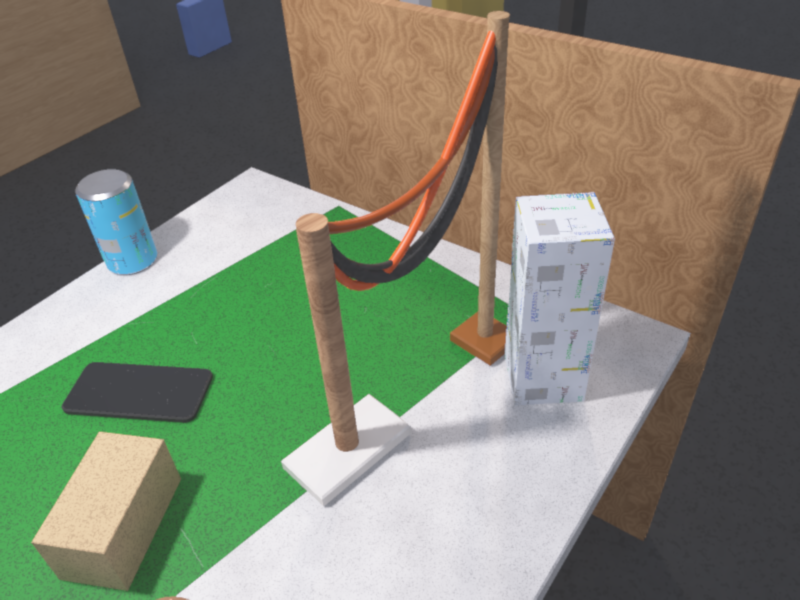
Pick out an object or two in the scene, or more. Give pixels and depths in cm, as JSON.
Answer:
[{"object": "can", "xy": [117, 221], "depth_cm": 85.8}]

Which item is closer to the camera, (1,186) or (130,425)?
(130,425)

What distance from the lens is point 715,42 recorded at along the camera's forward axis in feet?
9.46

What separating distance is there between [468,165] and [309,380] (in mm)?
298

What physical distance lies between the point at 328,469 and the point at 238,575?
0.389ft

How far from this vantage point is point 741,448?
141.1 centimetres

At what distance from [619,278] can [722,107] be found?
0.916ft

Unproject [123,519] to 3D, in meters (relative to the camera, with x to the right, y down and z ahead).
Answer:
(-0.225, 0.179, 0.577)

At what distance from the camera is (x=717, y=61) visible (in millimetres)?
2749

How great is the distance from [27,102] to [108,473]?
84.50 inches

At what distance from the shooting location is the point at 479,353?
0.76 meters

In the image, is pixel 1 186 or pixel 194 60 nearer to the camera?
pixel 1 186

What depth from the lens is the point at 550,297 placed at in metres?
0.62

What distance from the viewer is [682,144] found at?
0.81 m

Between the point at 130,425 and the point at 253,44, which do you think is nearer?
the point at 130,425

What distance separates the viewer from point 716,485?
135.1cm

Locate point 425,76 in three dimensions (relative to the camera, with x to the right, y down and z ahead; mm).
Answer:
(35, -306, 967)

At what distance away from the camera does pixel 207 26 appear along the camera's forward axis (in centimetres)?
300.2
